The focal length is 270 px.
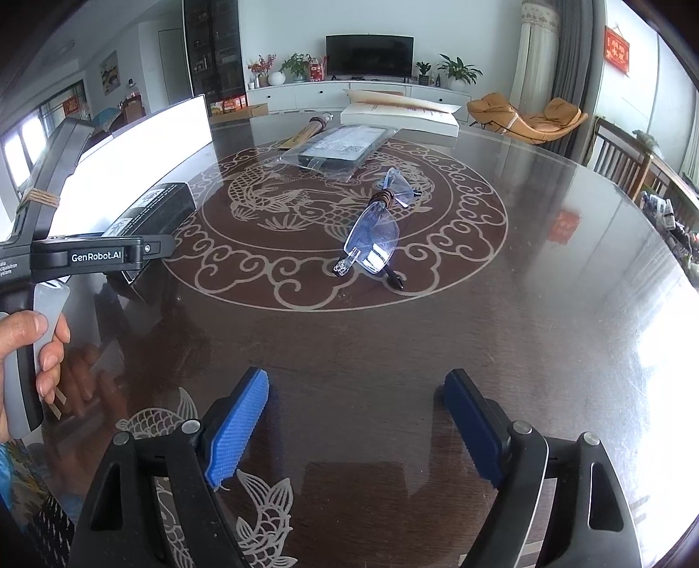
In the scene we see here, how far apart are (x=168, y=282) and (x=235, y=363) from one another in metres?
0.10

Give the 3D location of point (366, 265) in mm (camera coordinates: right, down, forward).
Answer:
(7, -20, 158)

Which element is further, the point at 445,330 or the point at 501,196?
the point at 501,196

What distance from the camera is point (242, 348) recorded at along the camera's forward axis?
134 millimetres

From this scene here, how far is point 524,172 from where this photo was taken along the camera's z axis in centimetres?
30.4

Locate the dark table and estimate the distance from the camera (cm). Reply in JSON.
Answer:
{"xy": [502, 341], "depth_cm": 13.6}

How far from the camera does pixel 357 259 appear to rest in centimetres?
15.5

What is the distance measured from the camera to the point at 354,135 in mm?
316

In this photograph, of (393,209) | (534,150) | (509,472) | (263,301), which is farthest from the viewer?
(534,150)

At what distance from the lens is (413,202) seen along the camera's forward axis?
0.22 metres

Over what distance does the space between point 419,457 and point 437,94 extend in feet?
9.55

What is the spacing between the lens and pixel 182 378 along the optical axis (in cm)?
12.1

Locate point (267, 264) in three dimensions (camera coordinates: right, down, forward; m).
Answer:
(-0.058, -0.024, 0.173)

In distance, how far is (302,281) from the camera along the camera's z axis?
0.16 metres

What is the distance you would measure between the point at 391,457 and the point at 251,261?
0.15 meters

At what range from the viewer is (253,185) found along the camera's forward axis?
0.822 ft

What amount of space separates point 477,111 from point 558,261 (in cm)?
202.0

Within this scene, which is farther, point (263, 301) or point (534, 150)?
point (534, 150)
